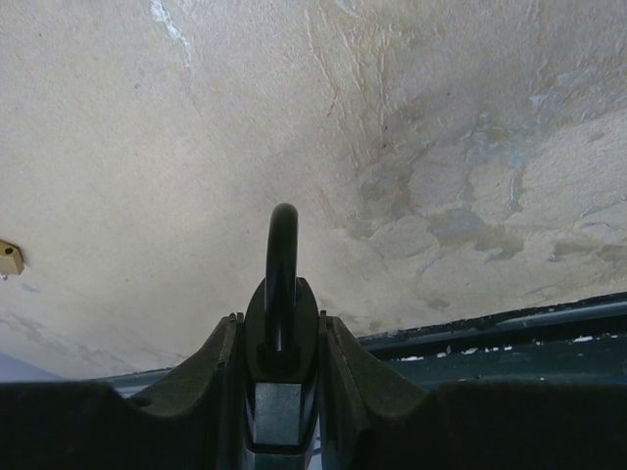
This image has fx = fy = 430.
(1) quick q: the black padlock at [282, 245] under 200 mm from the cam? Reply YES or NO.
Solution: YES.
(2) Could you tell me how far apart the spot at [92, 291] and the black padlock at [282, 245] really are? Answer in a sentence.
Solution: Measured in 3D, the distance from the spot at [92, 291] to the black padlock at [282, 245] is 299 mm.
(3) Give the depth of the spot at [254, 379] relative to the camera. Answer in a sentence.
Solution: The picture puts the spot at [254, 379] at a depth of 121 mm.
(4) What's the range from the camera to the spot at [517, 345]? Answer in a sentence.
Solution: The spot at [517, 345] lies at roughly 279 mm from the camera.
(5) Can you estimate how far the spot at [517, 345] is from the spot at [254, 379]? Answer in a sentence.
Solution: The distance of the spot at [254, 379] from the spot at [517, 345] is about 219 mm.
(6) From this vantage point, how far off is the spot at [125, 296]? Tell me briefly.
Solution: The spot at [125, 296] is at a depth of 345 mm.
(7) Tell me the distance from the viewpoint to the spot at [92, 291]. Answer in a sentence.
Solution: The distance between the lens and the spot at [92, 291] is 351 mm.
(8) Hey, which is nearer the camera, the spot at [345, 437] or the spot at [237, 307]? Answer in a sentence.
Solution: Of the spot at [345, 437] and the spot at [237, 307], the lower depth value goes to the spot at [345, 437].
